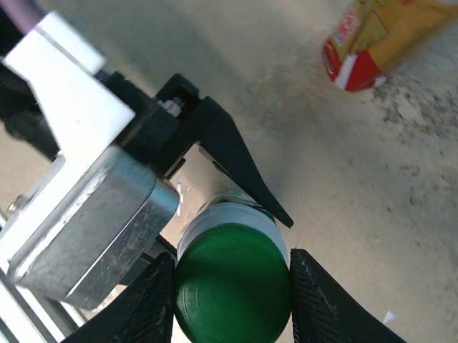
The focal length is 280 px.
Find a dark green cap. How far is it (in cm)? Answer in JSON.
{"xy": [232, 282], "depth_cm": 8.2}
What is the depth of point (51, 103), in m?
0.07
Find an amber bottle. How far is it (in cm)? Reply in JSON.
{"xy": [379, 33], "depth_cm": 20.2}
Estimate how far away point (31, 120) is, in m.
0.14
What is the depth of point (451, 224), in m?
0.28
